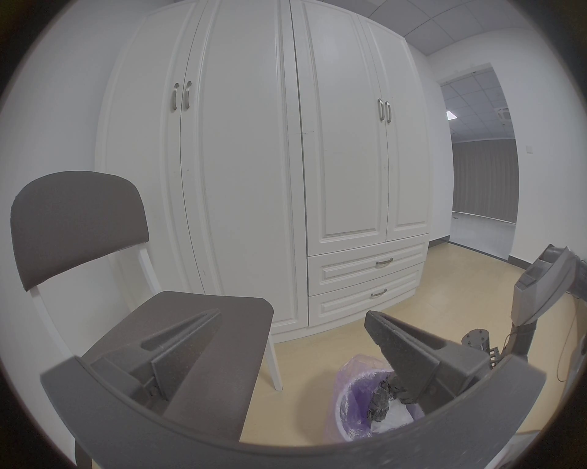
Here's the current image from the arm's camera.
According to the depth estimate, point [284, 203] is 52.3 centimeters from the camera.
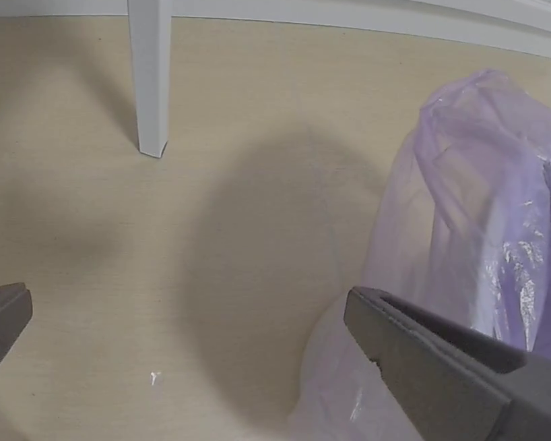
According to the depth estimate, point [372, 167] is 44.1 centimeters from the camera.
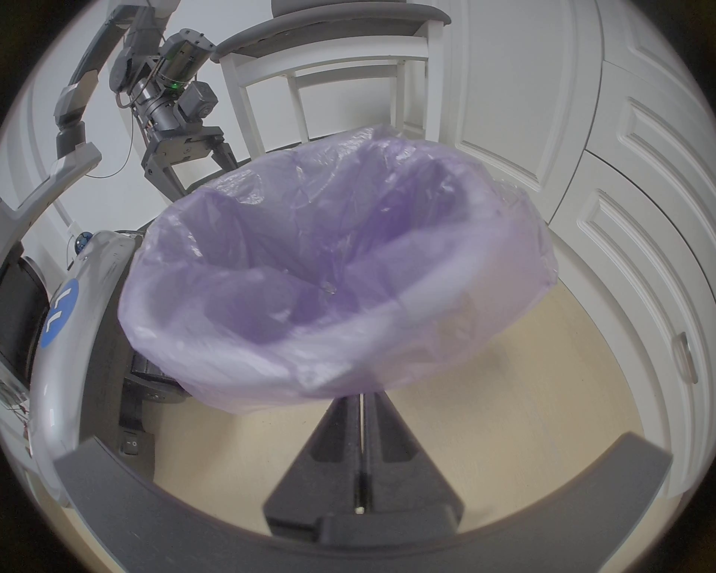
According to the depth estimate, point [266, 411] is 23.4 centimeters from the camera.
